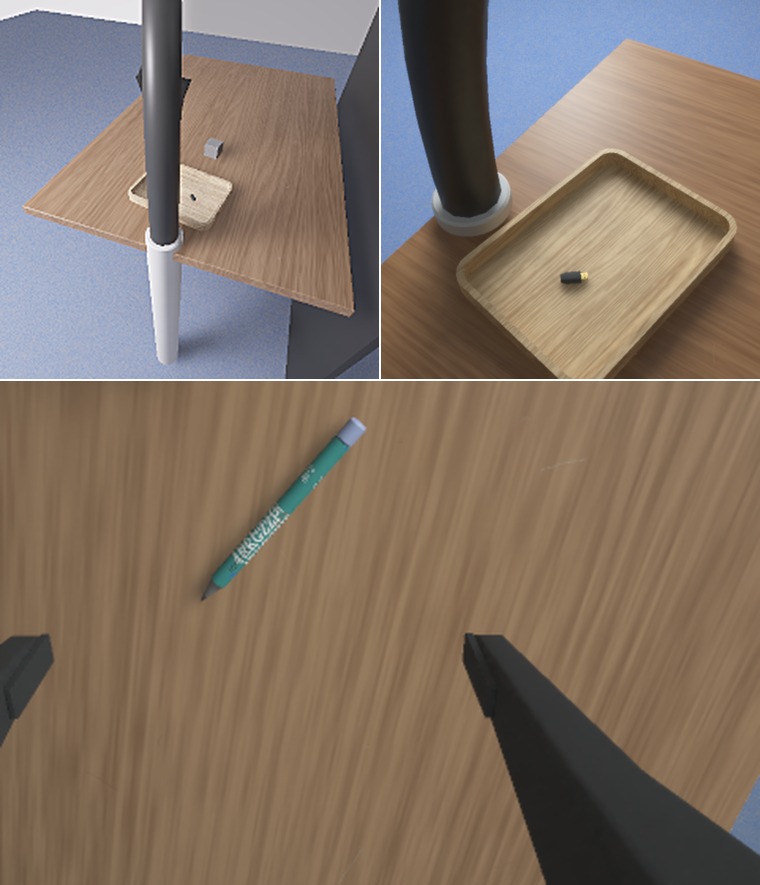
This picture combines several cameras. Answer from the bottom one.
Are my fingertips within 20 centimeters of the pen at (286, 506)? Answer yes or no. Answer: yes
